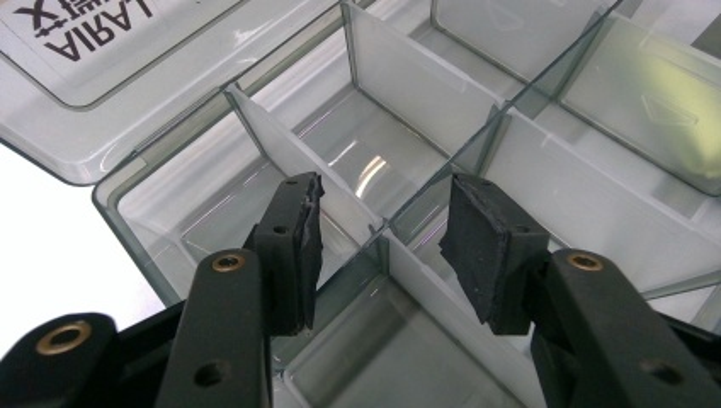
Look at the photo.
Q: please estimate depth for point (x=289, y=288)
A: 7.2 cm
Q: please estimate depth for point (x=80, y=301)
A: 13.2 cm
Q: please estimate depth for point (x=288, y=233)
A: 7.1 cm
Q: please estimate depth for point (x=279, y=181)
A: 14.3 cm
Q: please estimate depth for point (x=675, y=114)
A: 11.8 cm
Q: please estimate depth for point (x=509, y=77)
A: 15.5 cm
